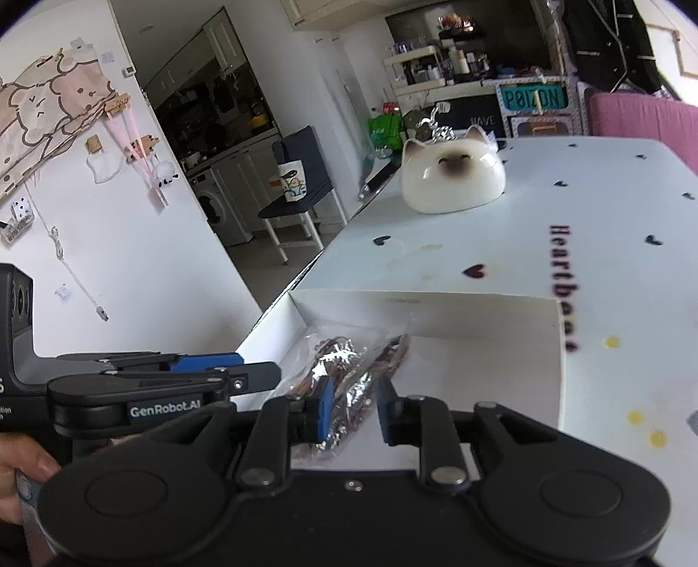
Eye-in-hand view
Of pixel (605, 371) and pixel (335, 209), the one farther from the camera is pixel (335, 209).
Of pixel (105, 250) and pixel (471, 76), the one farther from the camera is pixel (471, 76).
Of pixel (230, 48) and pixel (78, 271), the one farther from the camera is pixel (230, 48).
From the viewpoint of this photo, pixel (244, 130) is 8.0 ft away.
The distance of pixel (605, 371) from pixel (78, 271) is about 4.2 ft.
